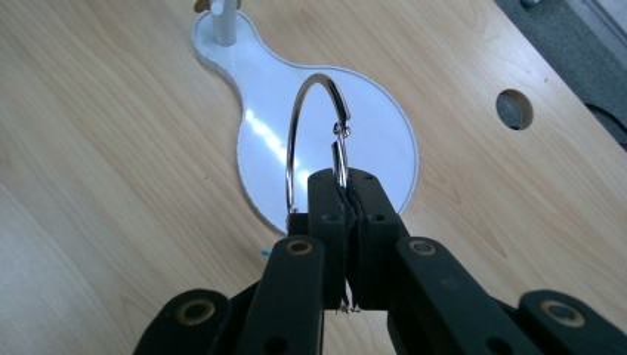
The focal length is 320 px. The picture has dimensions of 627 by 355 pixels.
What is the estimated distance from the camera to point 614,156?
37.3 cm

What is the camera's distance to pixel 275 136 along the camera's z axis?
0.284m

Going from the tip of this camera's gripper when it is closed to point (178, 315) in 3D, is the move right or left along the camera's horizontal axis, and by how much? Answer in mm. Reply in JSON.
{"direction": "left", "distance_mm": 32}

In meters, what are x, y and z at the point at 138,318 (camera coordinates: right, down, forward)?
(-0.135, 0.110, 0.247)

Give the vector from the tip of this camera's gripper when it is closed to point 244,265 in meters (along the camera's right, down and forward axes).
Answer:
(-0.066, 0.068, 0.158)

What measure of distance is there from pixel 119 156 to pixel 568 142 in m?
0.464

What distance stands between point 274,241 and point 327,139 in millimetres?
103

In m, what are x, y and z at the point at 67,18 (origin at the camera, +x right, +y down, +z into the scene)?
(-0.216, -0.139, 0.280)

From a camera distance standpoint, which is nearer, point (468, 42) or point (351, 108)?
point (351, 108)

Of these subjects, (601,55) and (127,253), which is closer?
(127,253)

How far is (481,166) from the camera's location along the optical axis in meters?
0.335

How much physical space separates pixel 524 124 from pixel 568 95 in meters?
0.074

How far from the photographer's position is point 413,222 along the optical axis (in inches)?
12.11

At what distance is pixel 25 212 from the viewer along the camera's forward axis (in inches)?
9.67

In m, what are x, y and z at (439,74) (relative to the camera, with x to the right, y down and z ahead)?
(0.137, -0.111, 0.347)

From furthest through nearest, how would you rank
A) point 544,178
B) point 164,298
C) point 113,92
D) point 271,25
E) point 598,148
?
point 598,148
point 544,178
point 271,25
point 113,92
point 164,298

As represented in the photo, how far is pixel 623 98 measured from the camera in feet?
3.910

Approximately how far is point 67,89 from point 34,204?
98mm

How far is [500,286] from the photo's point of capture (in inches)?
12.34

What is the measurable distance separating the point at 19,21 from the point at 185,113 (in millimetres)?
155

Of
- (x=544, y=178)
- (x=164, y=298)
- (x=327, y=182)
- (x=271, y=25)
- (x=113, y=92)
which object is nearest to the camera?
(x=327, y=182)

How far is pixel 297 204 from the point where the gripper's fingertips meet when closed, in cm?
16.9

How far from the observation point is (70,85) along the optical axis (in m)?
0.270

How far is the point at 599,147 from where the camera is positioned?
1.218ft

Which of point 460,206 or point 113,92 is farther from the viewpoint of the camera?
point 460,206

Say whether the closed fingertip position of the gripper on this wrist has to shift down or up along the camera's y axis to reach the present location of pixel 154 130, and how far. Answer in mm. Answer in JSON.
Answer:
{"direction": "up", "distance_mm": 46}

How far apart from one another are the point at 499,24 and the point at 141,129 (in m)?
0.406
